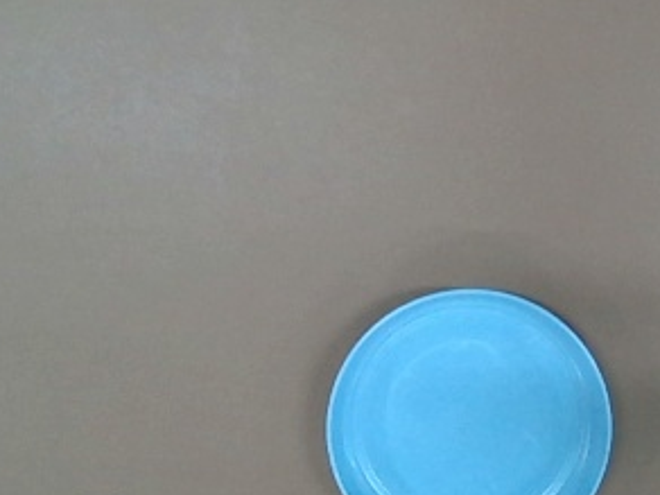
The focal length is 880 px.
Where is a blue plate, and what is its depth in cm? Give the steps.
Position in the image: (466, 430)
Edges: (326, 429), (613, 429)
Apparent size = 613 − 326 = 287 px
Real size ≈ 20.1 cm
Distance from the camera = focal length × real size / apparent size = 880 × 20.1 / 287 = 61.6 cm
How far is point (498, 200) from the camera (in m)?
0.633
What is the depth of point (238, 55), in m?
0.623
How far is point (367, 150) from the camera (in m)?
0.629
